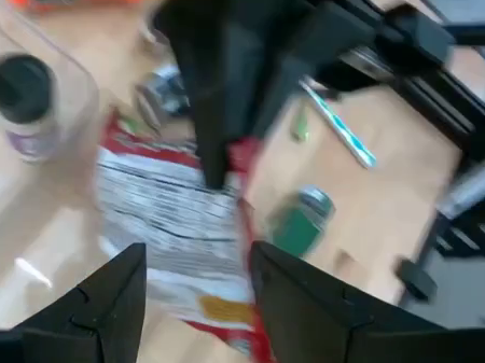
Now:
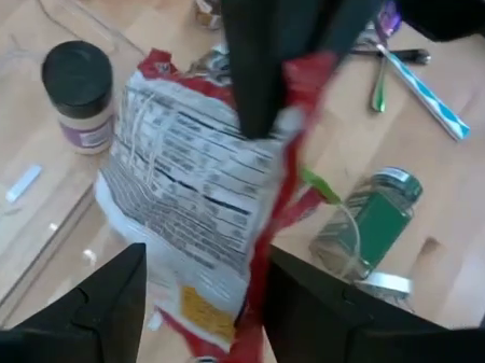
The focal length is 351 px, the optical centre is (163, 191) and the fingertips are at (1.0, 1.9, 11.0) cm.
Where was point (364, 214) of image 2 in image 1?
[286, 228]
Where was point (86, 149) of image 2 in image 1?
[30, 156]
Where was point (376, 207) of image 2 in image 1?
[295, 222]
